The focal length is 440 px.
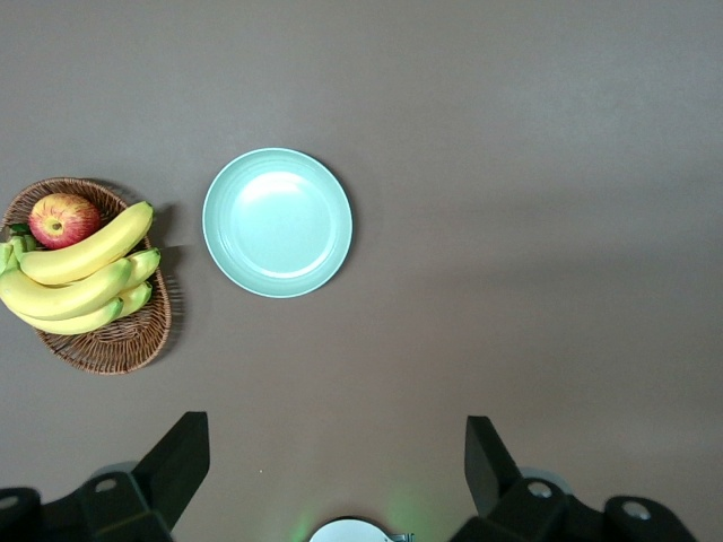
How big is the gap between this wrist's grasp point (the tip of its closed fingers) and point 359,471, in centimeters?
58.7

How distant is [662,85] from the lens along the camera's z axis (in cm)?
55.3

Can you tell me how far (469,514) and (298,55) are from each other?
2.408ft

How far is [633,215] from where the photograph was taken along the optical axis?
592 millimetres

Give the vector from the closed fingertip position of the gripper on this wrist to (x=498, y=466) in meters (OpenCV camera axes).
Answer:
(0.046, -0.011, -0.048)

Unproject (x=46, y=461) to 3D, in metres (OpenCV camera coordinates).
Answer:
(-0.515, 0.300, 0.703)

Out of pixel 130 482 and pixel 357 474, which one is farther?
pixel 357 474

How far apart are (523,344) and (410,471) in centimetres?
26.9

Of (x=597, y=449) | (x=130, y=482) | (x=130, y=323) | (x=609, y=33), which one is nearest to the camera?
(x=130, y=482)

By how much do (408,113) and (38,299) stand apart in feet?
1.689

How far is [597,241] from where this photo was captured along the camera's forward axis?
0.602 metres

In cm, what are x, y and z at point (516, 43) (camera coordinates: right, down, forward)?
(19.0, -29.1, 54.4)

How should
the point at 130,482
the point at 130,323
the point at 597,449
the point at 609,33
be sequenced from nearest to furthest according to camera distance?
1. the point at 130,482
2. the point at 609,33
3. the point at 130,323
4. the point at 597,449

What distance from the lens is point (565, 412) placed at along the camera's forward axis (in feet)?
2.180

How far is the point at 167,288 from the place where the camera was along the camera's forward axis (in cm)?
62.8

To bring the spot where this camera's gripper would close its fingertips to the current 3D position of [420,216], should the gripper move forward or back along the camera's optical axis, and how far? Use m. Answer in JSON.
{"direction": "forward", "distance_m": 0.432}

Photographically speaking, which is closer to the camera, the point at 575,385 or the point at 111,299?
the point at 111,299

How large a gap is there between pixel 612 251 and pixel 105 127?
2.321 feet

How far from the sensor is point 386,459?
2.259 feet

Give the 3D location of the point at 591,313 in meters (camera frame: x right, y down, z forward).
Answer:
(0.325, 0.054, 0.626)

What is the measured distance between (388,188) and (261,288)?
221 millimetres

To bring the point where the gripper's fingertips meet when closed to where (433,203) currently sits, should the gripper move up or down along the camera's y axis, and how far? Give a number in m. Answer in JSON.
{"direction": "up", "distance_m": 0.160}

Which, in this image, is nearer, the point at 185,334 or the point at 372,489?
the point at 185,334

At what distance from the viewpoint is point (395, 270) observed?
2.018ft

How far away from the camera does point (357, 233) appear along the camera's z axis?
60.4 centimetres

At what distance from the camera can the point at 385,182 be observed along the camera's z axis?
0.587 metres

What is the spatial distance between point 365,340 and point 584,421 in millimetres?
362
